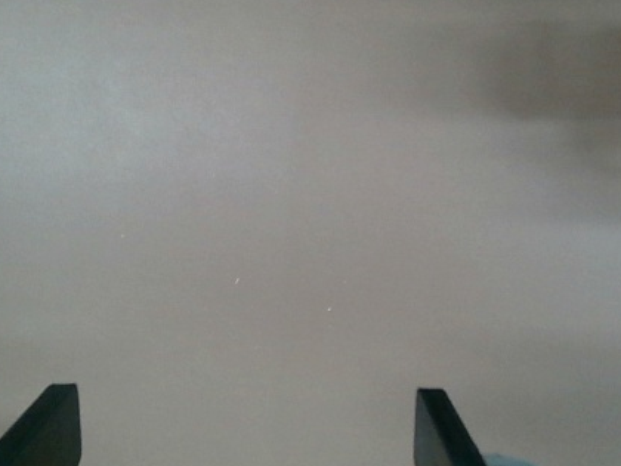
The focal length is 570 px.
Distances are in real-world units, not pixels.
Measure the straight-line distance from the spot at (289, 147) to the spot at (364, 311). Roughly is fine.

18 cm or so.

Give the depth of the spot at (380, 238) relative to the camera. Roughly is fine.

It's roughly 59 cm from the lens.

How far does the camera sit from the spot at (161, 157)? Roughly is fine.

About 59 cm.

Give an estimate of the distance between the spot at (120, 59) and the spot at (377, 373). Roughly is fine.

roughly 42 cm

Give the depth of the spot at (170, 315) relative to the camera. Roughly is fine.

Looks like 60 cm.

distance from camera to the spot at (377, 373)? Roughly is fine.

Close to 60 cm.

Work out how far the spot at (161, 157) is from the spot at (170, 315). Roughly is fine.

Around 17 cm.

